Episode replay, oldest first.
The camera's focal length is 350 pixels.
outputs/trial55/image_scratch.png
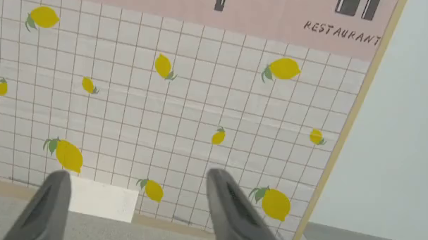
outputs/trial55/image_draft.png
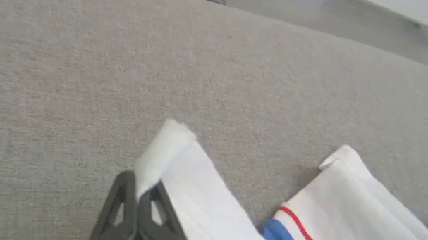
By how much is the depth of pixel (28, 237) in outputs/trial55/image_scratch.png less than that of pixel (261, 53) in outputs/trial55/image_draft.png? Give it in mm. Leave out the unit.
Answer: 255
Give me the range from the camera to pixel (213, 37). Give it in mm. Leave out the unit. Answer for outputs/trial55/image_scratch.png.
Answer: 851
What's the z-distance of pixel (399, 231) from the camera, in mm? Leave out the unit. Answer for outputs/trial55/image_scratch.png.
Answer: 1285
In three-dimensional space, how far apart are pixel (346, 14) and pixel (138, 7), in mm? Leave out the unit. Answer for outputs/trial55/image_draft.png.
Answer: 1257
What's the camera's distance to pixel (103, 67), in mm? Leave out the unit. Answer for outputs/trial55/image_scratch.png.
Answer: 839
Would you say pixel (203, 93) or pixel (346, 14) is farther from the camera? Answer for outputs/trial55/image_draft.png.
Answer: pixel (346, 14)
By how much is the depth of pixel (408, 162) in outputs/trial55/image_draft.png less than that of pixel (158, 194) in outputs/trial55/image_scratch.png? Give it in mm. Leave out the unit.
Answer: 594
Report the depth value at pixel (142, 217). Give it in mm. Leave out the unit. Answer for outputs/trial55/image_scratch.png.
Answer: 966
